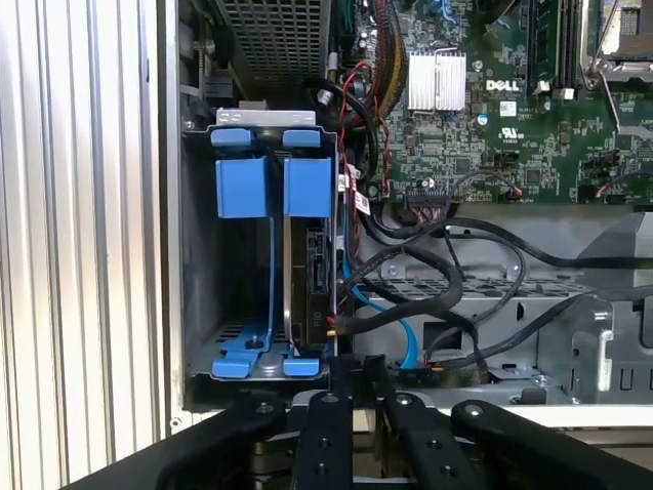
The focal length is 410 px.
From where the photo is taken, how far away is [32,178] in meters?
0.324

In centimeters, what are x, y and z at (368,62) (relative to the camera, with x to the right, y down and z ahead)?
(3.3, -14.1, 31.4)

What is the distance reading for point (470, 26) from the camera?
31.6cm

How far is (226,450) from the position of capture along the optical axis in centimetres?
8.8

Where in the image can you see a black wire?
(341, 323)

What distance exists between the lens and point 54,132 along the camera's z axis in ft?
1.061

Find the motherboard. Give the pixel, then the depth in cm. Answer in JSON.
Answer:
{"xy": [480, 113], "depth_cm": 32.0}

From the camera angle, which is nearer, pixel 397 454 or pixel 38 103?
pixel 397 454

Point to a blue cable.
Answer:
(411, 344)

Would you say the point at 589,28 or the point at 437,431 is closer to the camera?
the point at 437,431

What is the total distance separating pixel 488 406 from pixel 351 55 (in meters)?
0.285

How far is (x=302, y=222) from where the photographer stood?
0.189 metres

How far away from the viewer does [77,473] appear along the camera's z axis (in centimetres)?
33.3

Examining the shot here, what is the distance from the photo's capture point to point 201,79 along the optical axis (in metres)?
0.192

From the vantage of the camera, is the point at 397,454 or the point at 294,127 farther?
the point at 294,127

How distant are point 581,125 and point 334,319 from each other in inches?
10.94

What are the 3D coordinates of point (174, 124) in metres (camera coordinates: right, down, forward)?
(-0.064, -0.051, 0.171)

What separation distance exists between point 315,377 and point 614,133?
31.8 cm

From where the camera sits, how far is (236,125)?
18.1cm

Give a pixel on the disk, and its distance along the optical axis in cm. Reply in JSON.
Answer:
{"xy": [311, 270], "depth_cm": 19.1}

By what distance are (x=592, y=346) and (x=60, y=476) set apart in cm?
40.4
